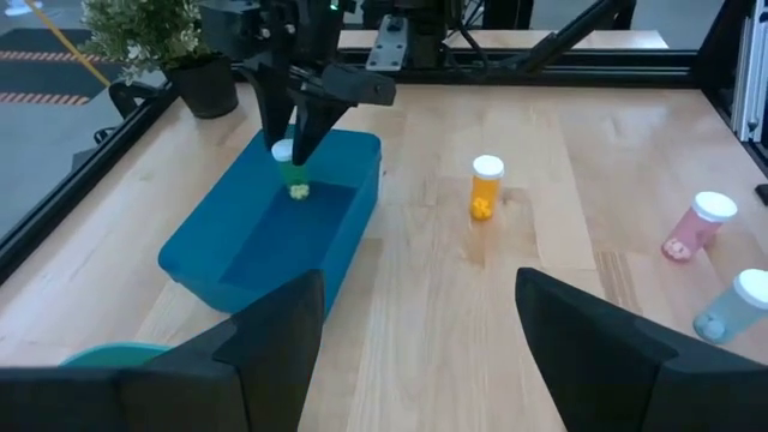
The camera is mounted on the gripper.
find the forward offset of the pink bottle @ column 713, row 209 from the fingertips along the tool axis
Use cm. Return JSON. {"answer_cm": 18}
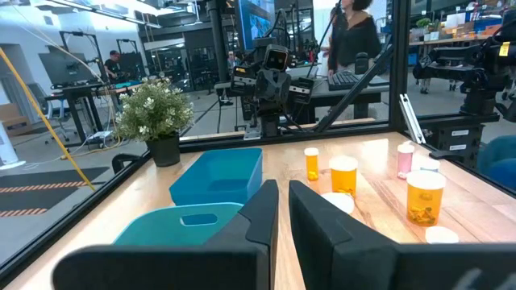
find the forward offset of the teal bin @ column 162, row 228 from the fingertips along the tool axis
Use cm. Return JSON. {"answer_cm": 17}
